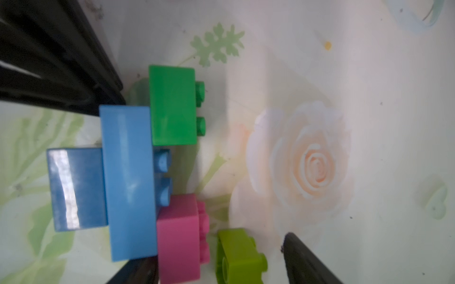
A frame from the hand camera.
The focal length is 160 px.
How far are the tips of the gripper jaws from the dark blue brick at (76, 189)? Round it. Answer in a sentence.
Measured at the fingertips, my distance to the dark blue brick at (76, 189) is 8 cm.
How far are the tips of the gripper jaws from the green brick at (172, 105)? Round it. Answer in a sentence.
Measured at the fingertips, my distance to the green brick at (172, 105) is 8 cm.
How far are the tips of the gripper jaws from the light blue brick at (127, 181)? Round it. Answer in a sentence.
Measured at the fingertips, my distance to the light blue brick at (127, 181) is 6 cm.
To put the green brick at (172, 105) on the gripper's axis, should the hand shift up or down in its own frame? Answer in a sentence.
In the end effector's frame, the vertical direction toward the green brick at (172, 105) is up.
